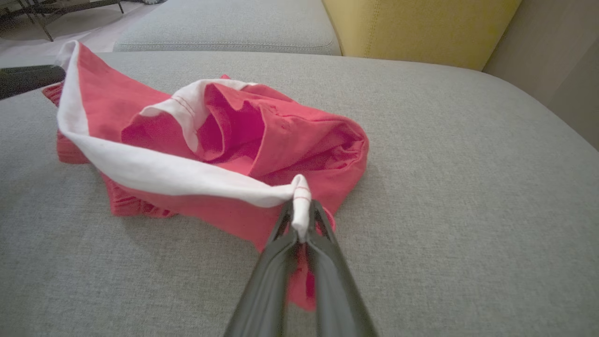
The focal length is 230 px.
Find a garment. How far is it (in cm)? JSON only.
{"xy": [208, 152], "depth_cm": 14.8}
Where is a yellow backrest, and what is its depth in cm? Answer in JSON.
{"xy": [443, 32], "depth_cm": 44.9}
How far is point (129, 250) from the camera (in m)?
0.145
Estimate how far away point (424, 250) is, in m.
0.154
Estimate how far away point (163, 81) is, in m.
0.270
